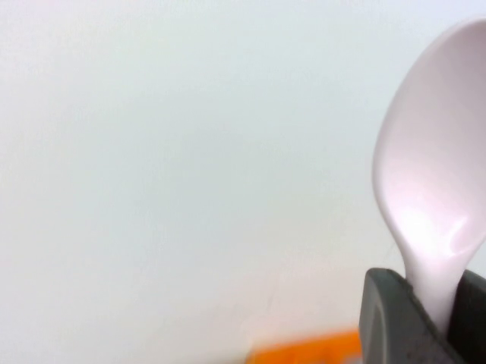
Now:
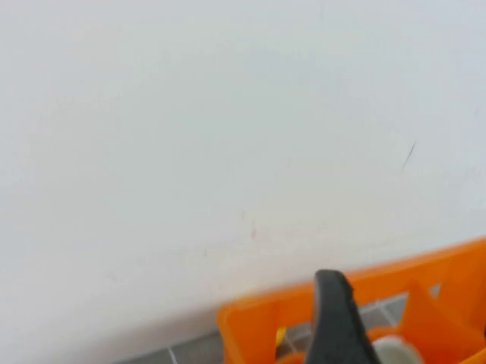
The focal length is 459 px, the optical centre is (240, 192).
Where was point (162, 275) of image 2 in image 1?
[184, 314]
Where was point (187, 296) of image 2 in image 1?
[202, 333]
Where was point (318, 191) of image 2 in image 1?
[310, 250]
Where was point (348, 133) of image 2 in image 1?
[334, 206]
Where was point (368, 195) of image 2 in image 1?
[351, 255]
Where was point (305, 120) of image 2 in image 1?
[300, 195]
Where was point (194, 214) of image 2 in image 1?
[212, 265]
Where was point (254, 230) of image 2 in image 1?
[258, 279]
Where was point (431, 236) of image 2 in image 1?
hidden
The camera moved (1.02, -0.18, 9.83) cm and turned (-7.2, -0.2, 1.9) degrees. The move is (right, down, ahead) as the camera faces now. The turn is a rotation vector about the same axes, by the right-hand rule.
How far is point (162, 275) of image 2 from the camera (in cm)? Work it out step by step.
Same point in image 1: (184, 314)
Lens distortion: small
Corrected for the turn = (184, 314) rotated by (7.2, 0.2, -1.9) degrees = (190, 256)
Parallax in x = 190 − 162 = 28 px
Pixels from centre = 190 − 240 = -50 px
Depth = (focal length × move right − pixels from centre × move ahead) / parallax = (459 × 1.02 − (-50) × 9.83) / 28 = (468.18 − (-491.5)) / 28 = 959.68 / 28 = 34.3 cm
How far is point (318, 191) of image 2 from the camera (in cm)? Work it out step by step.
Same point in image 1: (310, 250)
Lens distortion: small
Corrected for the turn = (310, 250) rotated by (7.2, 0.2, -1.9) degrees = (312, 190)
Parallax in x = 312 − 318 = -6 px, too small to triangulate
Estimated depth ≈ 37.3 cm
